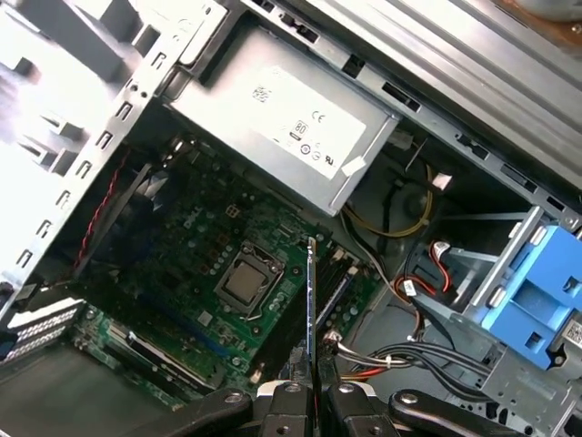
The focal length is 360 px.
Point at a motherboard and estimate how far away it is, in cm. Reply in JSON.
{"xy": [205, 316], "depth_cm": 37.7}
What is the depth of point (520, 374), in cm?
23.3
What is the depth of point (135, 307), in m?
0.345
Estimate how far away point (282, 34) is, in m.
0.231
